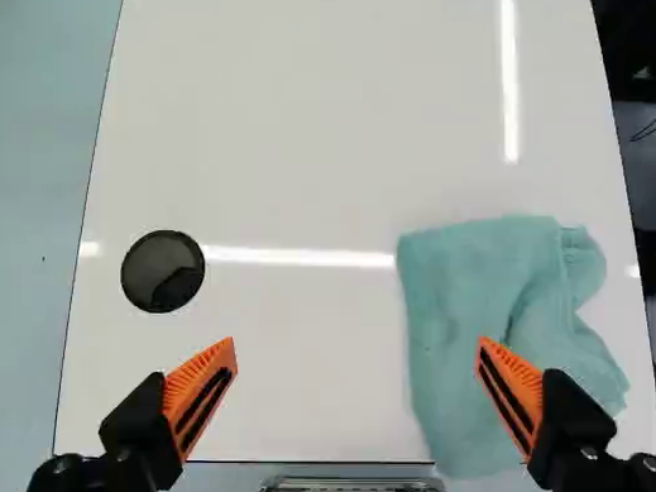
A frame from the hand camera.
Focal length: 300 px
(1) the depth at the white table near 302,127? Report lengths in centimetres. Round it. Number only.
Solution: 37
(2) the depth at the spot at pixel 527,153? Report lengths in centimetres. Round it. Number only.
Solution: 34
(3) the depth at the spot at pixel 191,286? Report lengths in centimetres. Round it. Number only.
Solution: 33
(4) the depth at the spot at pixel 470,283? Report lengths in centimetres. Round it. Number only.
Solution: 28
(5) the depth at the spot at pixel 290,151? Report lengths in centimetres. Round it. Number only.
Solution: 36
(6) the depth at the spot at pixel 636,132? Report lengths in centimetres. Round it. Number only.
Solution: 118
